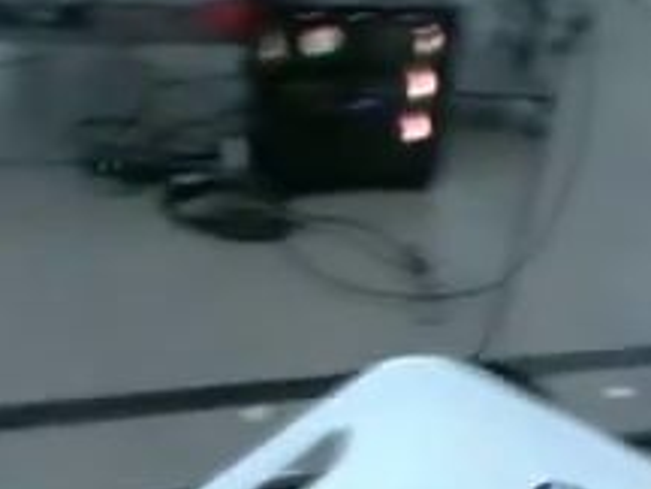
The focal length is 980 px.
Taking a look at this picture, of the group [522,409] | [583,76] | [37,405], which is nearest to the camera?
[522,409]

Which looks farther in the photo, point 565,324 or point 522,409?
point 565,324

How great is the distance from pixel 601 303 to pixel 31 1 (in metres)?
1.88

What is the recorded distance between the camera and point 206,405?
191.3 centimetres

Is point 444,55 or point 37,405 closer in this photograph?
point 37,405

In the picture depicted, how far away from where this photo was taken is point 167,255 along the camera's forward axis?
2.40 meters

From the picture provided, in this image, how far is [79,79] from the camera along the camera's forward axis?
129.00 inches

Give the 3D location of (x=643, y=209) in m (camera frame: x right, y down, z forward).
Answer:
(0.919, -0.104, 2.752)

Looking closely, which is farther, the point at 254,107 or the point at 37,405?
the point at 254,107

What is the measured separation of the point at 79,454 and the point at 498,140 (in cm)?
180.1

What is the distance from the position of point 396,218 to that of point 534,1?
1399mm

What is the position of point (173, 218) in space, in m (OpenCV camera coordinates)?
(-0.367, -0.056, 2.567)

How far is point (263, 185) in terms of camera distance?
8.939 feet

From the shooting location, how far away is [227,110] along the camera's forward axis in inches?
121.05

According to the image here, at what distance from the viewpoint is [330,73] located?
105.24 inches

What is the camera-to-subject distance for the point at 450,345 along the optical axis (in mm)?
2127

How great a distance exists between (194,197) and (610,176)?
4.053ft

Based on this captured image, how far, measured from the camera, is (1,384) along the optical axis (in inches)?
76.92

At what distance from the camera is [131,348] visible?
2078 millimetres

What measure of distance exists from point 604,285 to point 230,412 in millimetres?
1019

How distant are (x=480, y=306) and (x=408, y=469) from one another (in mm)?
1935

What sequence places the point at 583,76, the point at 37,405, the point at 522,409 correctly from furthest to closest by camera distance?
the point at 583,76, the point at 37,405, the point at 522,409

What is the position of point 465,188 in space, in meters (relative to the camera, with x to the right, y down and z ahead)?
(0.406, -0.157, 2.803)
